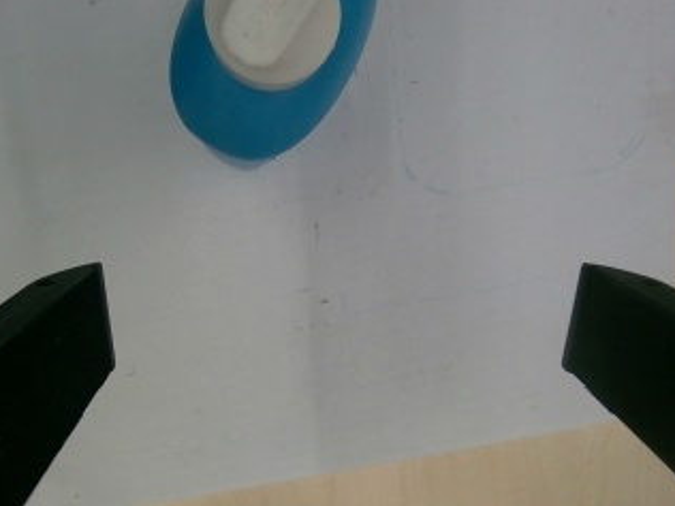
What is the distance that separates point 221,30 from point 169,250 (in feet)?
0.711

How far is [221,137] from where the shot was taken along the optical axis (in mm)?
138

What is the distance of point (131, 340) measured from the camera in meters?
0.299

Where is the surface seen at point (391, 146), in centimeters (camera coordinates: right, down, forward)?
(3.5, -7.0, 31.1)

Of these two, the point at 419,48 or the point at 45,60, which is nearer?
the point at 45,60

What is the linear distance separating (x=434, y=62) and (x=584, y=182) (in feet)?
0.450

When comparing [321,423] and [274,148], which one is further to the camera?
[321,423]

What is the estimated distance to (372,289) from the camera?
32.6 cm

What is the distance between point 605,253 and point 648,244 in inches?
1.32

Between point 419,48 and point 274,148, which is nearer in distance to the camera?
point 274,148

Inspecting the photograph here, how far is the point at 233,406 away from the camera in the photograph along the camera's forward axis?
321 millimetres

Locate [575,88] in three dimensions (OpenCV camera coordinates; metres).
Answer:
(0.160, -0.111, 0.328)

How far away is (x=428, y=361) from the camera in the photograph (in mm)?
344

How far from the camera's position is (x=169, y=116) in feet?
0.917

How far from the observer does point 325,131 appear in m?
0.300

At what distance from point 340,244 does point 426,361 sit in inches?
4.28

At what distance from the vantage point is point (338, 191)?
30.9 centimetres
